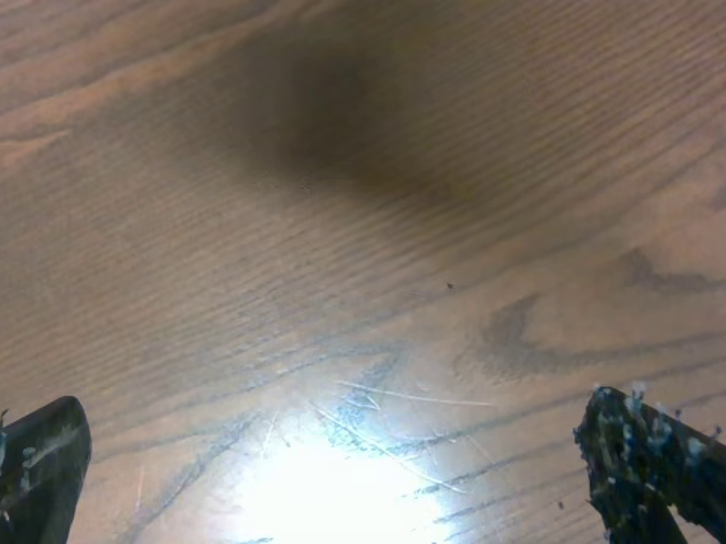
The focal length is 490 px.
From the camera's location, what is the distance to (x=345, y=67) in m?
0.258

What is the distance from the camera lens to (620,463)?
84 mm

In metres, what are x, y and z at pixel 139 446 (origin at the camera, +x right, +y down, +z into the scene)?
(-0.118, 0.092, 0.250)

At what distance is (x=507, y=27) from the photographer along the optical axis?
0.852ft

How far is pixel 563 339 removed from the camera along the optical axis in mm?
256

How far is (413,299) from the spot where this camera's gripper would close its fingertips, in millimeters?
165

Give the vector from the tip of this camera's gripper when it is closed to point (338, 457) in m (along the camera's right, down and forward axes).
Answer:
(-0.005, 0.061, 0.157)

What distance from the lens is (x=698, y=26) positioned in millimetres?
261

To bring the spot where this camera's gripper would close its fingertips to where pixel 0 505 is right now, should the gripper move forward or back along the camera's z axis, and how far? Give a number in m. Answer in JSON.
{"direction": "back", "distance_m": 0.030}

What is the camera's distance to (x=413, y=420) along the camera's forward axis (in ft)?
0.831

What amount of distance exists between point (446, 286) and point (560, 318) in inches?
2.32

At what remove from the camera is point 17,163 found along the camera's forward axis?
9.93 inches

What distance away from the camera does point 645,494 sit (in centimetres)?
7.9

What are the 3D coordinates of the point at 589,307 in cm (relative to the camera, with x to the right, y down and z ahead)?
(11.3, 1.8, 25.7)

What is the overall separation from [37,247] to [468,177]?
0.233 metres

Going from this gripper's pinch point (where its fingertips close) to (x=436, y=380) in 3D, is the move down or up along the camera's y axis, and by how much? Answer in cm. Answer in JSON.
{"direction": "down", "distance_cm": 2.1}

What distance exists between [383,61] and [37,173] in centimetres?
19.6

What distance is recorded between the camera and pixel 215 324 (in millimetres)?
252

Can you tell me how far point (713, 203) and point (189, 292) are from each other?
0.888 feet

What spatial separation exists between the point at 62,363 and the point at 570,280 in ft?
0.884

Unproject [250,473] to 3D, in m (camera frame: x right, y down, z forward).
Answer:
(-0.059, 0.105, 0.251)

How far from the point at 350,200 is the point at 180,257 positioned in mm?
94
